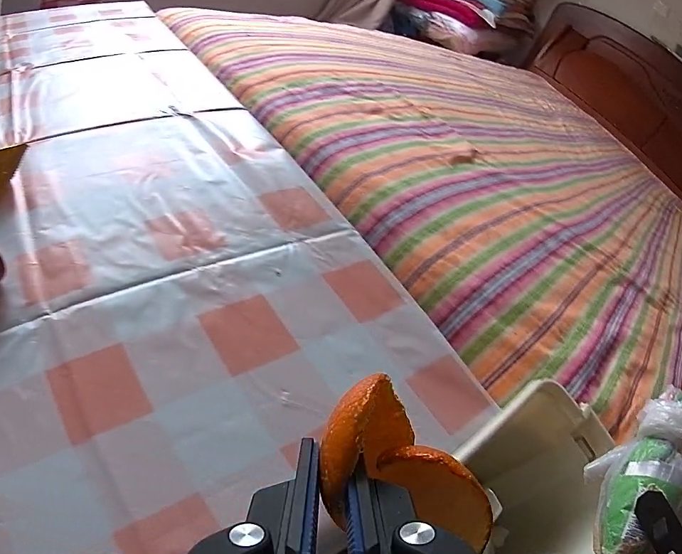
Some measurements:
Looking through the camera, point (70, 493) is about 7.0 inches away.
Comparing how far point (224, 296) and point (574, 103) are from the camera, the farther is point (574, 103).
Of the pair point (584, 343) and point (65, 372), the one farther out is point (584, 343).
The actual distance between point (70, 493) and point (172, 177) is close to 11.7 inches.
Along the camera's viewing axis, point (215, 312) is 11.8 inches out.
